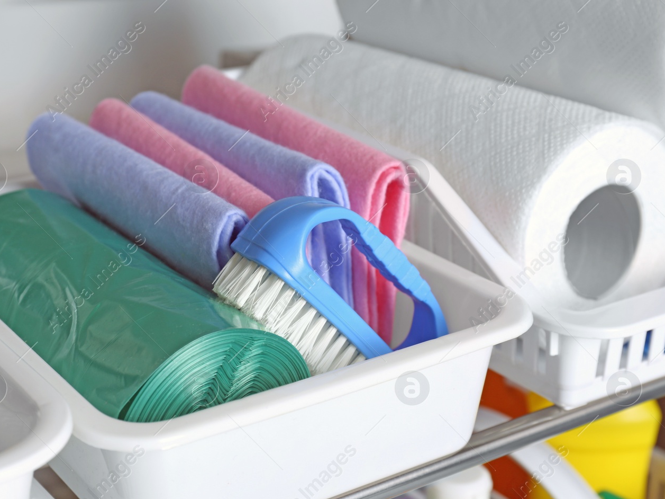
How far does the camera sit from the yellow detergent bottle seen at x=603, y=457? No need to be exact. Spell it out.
Seventy-one centimetres

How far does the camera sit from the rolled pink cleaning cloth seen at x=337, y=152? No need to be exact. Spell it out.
Fifty-seven centimetres

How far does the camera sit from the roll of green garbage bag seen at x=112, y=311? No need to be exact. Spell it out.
Forty-nine centimetres

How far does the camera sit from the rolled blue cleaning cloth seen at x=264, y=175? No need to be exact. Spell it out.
Fifty-six centimetres

